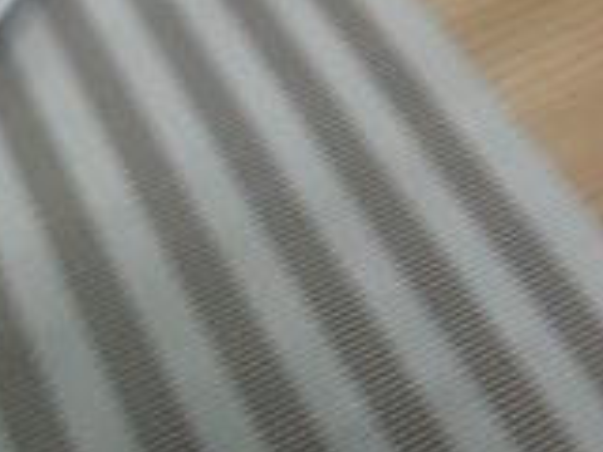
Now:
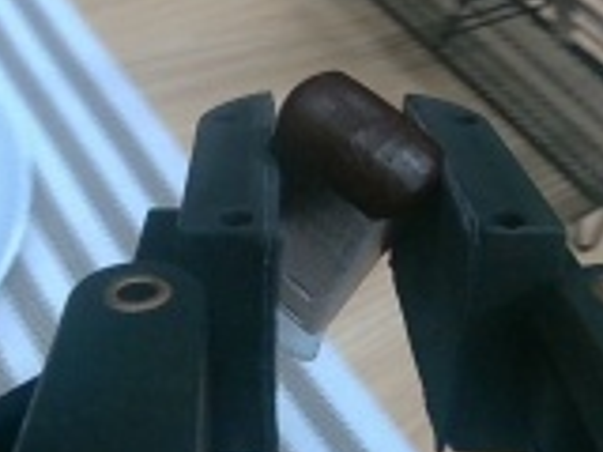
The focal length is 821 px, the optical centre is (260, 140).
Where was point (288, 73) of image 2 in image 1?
out of view
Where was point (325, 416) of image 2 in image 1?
[477, 183]
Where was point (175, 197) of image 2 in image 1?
out of view
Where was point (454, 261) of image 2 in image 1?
on the gripper
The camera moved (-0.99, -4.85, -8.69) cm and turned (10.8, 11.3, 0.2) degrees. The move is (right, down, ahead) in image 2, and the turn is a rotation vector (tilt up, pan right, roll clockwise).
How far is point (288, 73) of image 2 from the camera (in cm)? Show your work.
In image 1: out of view, so can't triangulate
Depth by eye: about 40.6 cm
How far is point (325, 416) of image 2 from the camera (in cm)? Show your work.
In image 1: (477, 183)
Lens distortion: small
Corrected for the turn = (477, 183) rotated by (-10.8, -11.3, -0.2) degrees = (314, 338)
Disparity in y = 338 - 416 = -78 px
Pixels from centre = 338 - 140 = 198 px
Depth = (focal length * move down - pixels from centre * move ahead) / disparity = (821 * (-4.85) - 198 * (-8.69)) / (-78) = (-3981.85 - (-1720.62)) / (-78) = -2261.23 / (-78) = 29.0 cm
